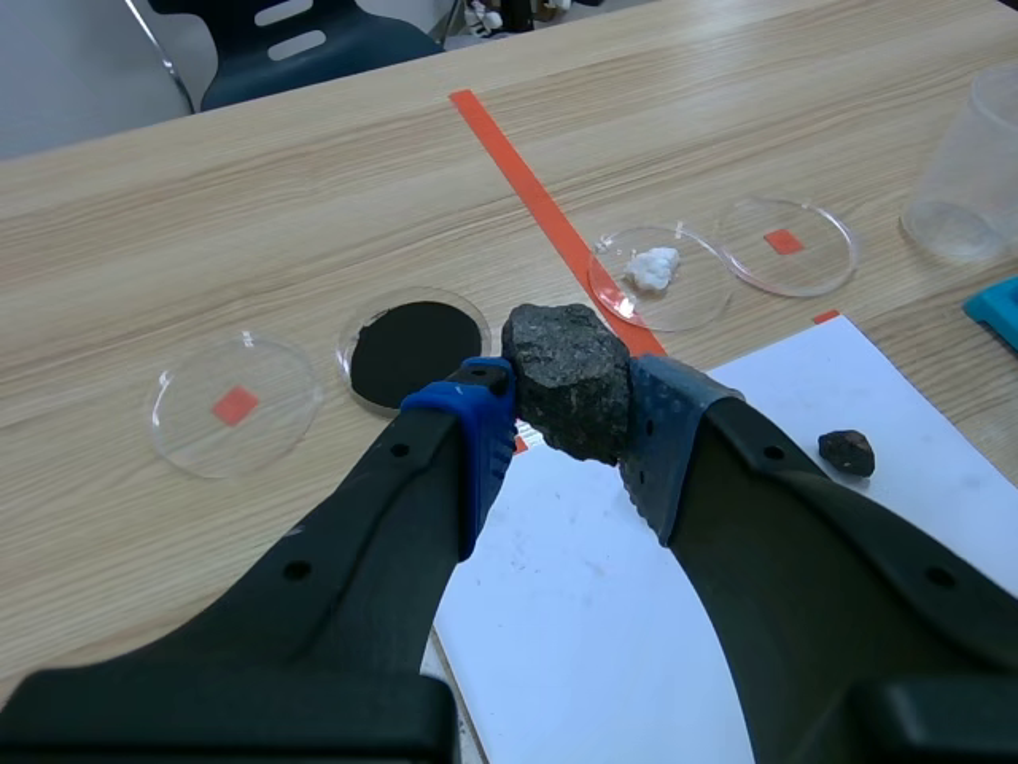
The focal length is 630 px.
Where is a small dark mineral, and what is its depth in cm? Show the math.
Pixel: (570, 365)
Opposite edges: (517, 384), (629, 384)
Size in pixels = 629 - 517 = 112 px
Physical size: about 2.4 cm
Depth = focal length * physical size / size in pixels = 630 * 2.4 / 112 = 13.5 cm
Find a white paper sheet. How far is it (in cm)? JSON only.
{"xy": [581, 645], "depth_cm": 27.4}
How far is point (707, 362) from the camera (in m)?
0.361
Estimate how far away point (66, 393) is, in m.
0.348
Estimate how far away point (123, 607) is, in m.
0.283
